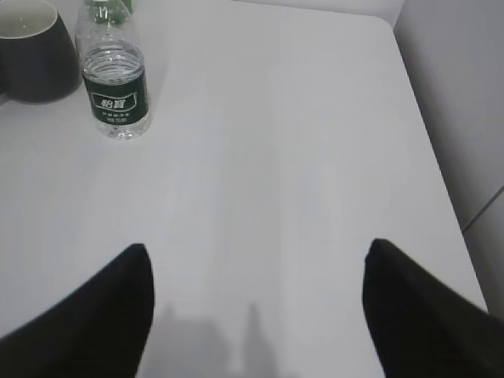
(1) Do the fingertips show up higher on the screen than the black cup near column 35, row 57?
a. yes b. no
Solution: b. no
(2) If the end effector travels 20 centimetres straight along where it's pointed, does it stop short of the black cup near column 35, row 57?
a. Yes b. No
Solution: a. Yes
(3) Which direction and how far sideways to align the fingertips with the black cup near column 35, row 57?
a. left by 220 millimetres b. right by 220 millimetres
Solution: a. left by 220 millimetres
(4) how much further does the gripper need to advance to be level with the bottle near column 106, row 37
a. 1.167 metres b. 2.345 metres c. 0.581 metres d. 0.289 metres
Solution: d. 0.289 metres
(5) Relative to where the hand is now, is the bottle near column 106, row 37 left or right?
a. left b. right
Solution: a. left
